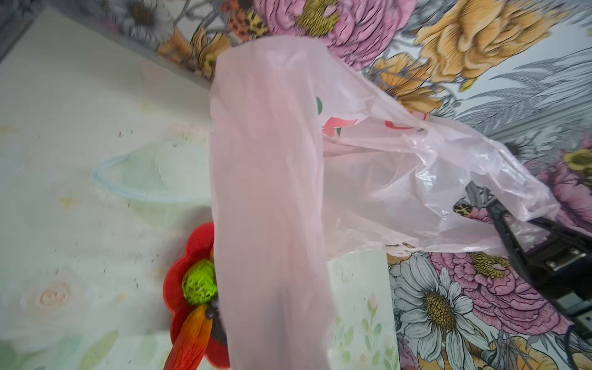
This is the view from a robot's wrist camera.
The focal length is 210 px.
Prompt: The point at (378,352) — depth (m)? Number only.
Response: 0.668

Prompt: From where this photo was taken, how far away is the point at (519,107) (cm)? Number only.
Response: 61.8

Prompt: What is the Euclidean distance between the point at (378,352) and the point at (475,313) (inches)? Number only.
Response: 12.8

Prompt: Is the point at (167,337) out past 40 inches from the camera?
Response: no

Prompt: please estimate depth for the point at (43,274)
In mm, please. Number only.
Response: 310

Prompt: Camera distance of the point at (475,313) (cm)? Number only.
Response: 65.2

